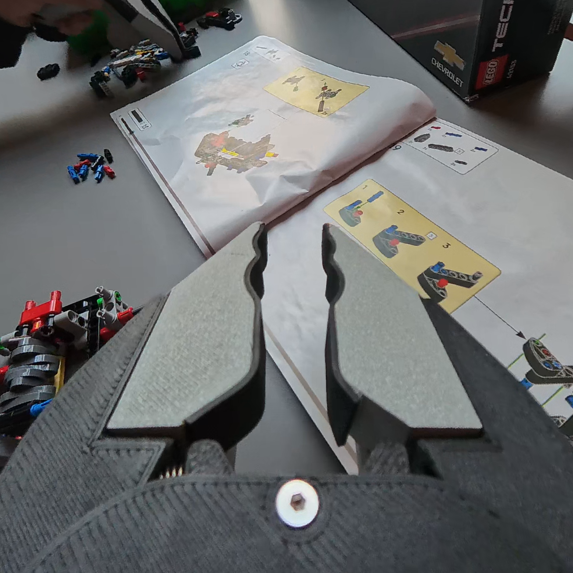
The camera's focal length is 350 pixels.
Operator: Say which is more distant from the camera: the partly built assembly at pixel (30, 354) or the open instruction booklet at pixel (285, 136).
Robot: open instruction booklet
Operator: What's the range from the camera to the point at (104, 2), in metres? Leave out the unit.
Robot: 0.348
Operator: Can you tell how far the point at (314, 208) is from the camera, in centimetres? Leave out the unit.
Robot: 22.5
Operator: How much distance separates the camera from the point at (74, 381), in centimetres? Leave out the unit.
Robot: 7.4
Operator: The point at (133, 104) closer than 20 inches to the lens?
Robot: Yes.
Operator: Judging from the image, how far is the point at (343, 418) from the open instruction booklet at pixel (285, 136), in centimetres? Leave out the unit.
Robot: 23.9
